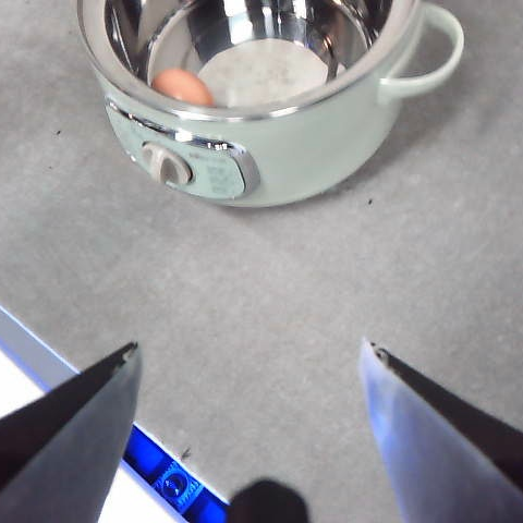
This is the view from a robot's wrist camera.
If the picture were mirrored vertically, on which side of the egg located at (178, 84) would the pot handle show up, right or left?
Answer: Right.
Scanning the photo from the right edge inward, does the egg located at (178, 84) show up later than the pot handle?
Answer: Yes.
